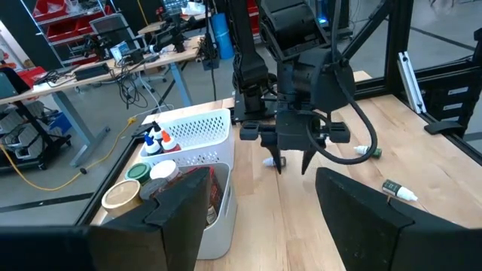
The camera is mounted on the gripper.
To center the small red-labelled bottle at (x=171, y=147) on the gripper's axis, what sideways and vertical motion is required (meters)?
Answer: The alignment correction needed for the small red-labelled bottle at (x=171, y=147) in the gripper's own frame is 0.158 m to the left and 0.132 m down.
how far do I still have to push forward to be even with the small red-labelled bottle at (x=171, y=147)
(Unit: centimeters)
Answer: The gripper's remaining advance to be level with the small red-labelled bottle at (x=171, y=147) is 36.3 cm.
